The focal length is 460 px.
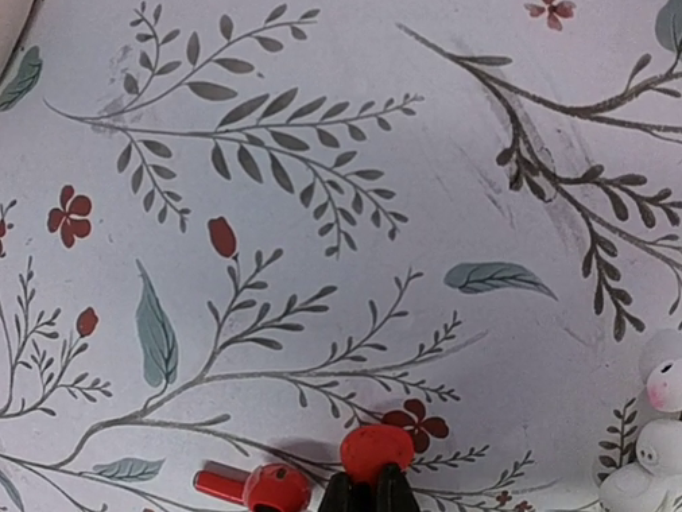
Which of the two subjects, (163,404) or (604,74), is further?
(163,404)

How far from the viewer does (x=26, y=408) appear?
0.12 meters

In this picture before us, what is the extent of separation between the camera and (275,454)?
0.351 feet

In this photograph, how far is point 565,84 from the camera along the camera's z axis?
8.8 centimetres

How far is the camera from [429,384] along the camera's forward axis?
3.90 inches

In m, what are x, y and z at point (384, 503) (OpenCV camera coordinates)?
(0.008, 0.046, 0.077)

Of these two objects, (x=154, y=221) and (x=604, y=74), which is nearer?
(x=604, y=74)

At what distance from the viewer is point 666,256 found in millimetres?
87

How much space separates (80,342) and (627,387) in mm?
143

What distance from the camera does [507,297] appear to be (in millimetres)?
95

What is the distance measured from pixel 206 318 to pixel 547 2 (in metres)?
0.11

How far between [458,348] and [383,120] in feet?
0.17

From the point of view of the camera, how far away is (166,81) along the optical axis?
0.10 metres

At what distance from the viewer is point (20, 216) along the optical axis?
114 mm

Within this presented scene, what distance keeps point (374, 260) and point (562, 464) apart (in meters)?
0.07

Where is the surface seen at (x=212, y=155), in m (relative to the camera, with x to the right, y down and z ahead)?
(-0.030, -0.023, 0.103)

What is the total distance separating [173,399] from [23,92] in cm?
10.2

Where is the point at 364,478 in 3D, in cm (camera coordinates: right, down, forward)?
(0.5, 4.8, 9.0)

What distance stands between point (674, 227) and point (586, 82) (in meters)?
0.04

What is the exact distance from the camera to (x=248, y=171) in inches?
3.99
